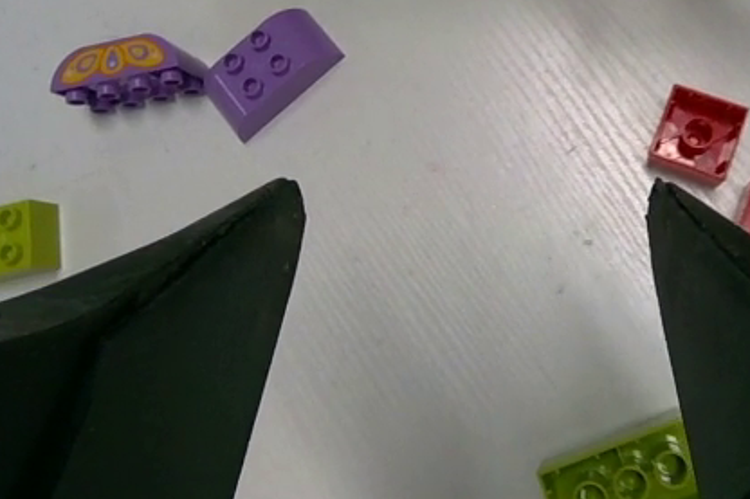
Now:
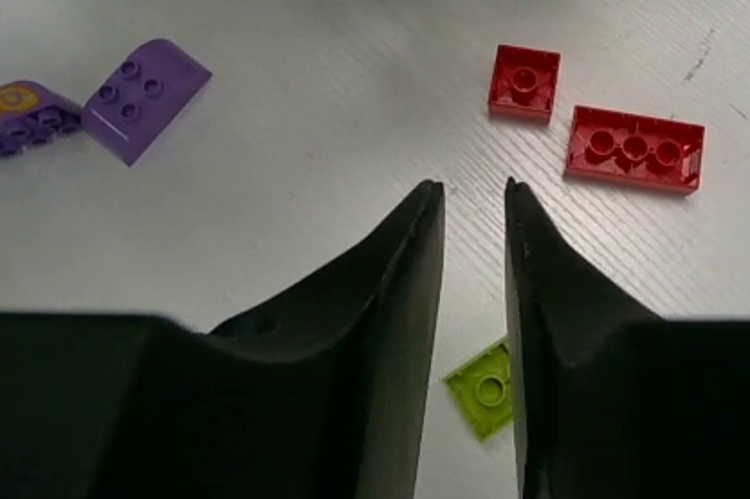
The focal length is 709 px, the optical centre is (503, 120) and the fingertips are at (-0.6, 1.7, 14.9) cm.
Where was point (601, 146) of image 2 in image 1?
out of view
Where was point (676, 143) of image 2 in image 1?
out of view
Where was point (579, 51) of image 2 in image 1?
out of view
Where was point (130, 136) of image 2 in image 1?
[249, 111]
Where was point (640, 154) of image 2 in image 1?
out of view
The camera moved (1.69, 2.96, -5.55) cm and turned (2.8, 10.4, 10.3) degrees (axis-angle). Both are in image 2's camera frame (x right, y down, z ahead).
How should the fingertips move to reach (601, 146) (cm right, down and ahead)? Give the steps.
Same point in image 1: out of view, so can't triangulate
Depth by eye ≈ 35.3 cm
Right of the camera = (x - centre x) × depth / focal length = (601 - 503) × 35.3 / 709 = 4.9 cm
Down from the camera = (y - centre y) × depth / focal length = (146 - 120) × 35.3 / 709 = 1.3 cm
From the fingertips = (right, down, depth) - fingertips = (4.9, 1.3, 35.3) - (-0.6, 1.7, 14.9) = (5.5, -0.4, 20.4) cm
Would closing now pinch that exact spot? no
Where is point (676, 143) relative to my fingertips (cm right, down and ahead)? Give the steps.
Same point in image 1: out of view, so can't triangulate
Depth by eye ≈ 35.0 cm
Right of the camera = (x - centre x) × depth / focal length = (676 - 503) × 35.0 / 709 = 8.5 cm
Down from the camera = (y - centre y) × depth / focal length = (143 - 120) × 35.0 / 709 = 1.1 cm
From the fingertips = (right, down, depth) - fingertips = (8.5, 1.1, 35.0) - (-0.6, 1.7, 14.9) = (9.1, -0.6, 20.1) cm
Would closing now pinch that exact spot? no
